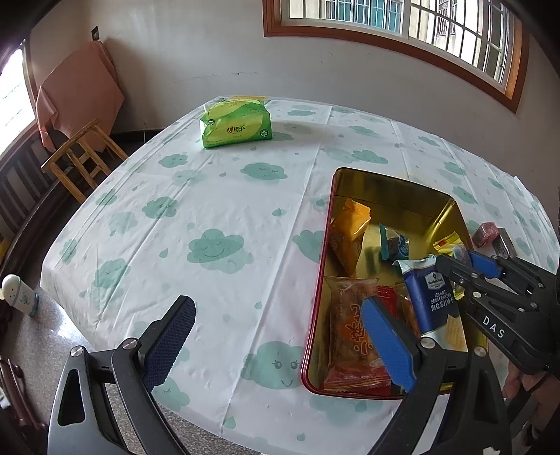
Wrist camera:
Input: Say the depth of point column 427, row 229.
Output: 246 millimetres
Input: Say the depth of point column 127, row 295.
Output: 198 millimetres
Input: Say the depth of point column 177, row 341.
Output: 84 millimetres
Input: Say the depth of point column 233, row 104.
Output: 343 millimetres
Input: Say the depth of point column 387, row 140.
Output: 393 millimetres
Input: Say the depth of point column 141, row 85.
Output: 1220 millimetres
